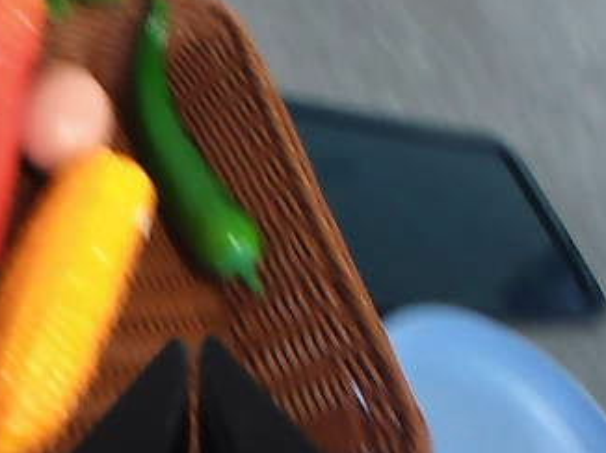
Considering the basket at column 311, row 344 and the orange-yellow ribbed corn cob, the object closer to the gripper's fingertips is the orange-yellow ribbed corn cob.
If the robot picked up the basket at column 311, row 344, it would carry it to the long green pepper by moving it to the left in the frame.
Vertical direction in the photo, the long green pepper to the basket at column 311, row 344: down.
